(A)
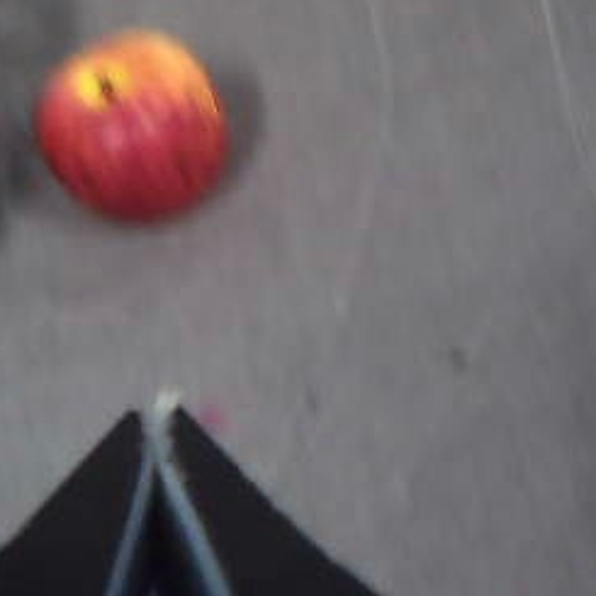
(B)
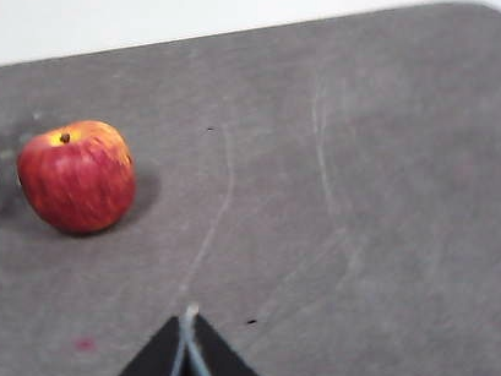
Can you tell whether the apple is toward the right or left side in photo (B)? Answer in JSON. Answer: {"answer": "left"}
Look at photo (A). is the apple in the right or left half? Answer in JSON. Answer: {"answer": "left"}
